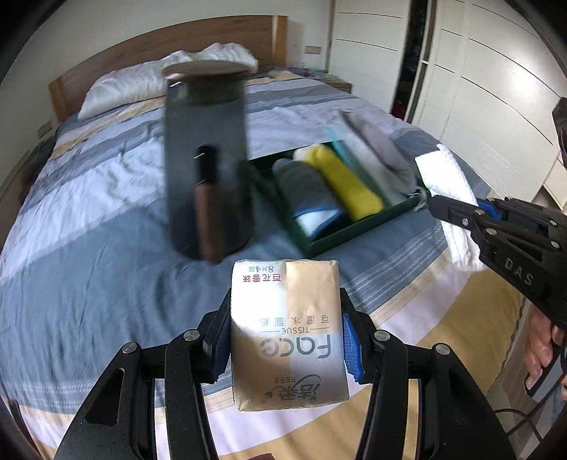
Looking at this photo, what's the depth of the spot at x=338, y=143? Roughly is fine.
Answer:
42 centimeters
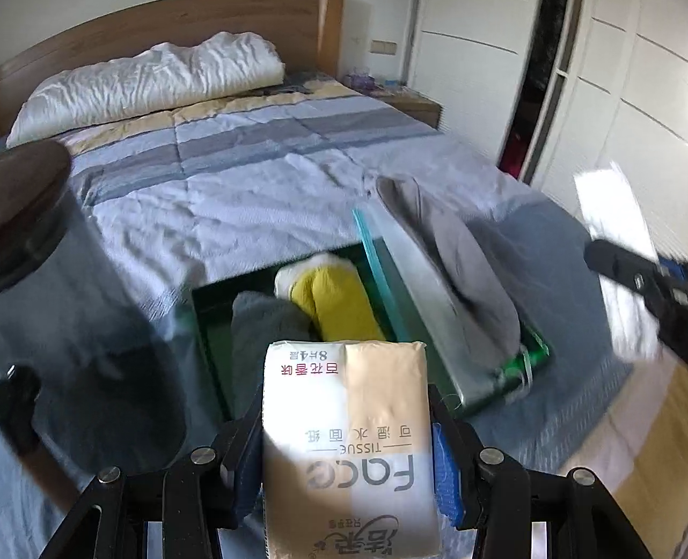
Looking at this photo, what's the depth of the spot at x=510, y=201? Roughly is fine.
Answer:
53 centimeters
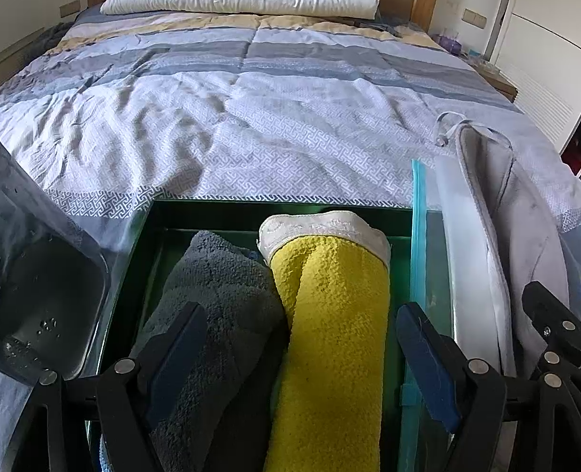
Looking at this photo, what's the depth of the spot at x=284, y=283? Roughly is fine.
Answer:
15 centimeters
